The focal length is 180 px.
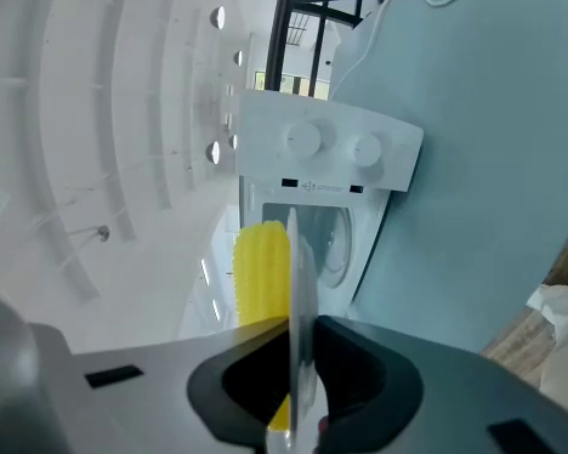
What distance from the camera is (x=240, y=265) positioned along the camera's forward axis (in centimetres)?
11.5

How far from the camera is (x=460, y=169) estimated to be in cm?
15.2

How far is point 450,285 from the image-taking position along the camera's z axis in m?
0.163

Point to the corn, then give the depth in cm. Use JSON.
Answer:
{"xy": [260, 273], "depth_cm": 11.0}

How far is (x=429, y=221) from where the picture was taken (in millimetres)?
205

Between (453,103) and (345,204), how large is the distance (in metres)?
0.209

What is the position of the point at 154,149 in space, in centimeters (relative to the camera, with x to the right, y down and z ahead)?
(-283.9, -164.9, 349.5)

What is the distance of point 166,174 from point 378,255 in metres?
4.927

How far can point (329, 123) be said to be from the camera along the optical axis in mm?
179

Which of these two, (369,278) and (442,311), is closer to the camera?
(442,311)

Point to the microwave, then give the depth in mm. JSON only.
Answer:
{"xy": [334, 151], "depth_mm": 196}

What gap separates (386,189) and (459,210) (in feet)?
0.393

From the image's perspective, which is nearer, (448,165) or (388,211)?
(448,165)

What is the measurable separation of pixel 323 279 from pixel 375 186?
317mm

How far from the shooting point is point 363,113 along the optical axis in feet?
0.580

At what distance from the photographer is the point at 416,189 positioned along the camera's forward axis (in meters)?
0.226

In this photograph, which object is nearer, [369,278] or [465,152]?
[465,152]

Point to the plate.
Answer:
[296,285]

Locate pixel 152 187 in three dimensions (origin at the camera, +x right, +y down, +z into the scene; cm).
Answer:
(-288.5, -84.9, 362.0)

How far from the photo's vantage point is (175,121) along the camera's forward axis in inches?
151.67
